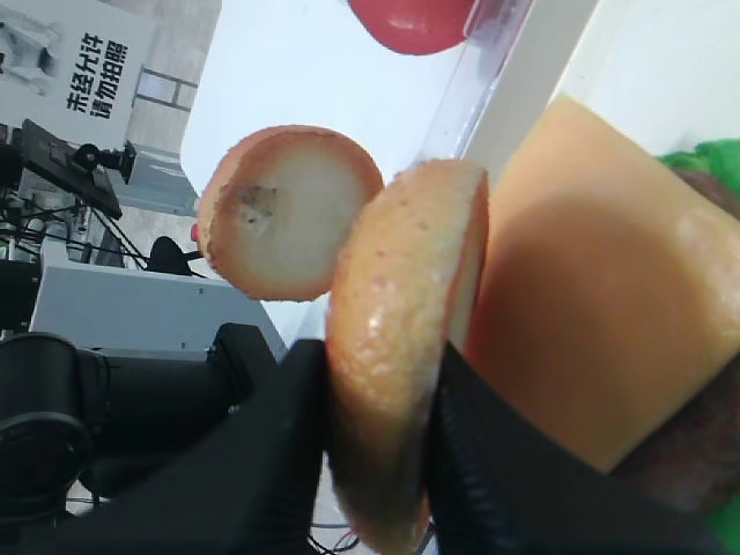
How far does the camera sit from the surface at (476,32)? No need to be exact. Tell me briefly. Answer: Maybe 0.25 m.
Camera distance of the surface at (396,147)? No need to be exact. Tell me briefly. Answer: Around 0.33 m.
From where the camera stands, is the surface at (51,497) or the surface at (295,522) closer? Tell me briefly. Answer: The surface at (295,522), I think.
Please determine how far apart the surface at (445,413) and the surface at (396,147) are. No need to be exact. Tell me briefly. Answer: roughly 0.25 m
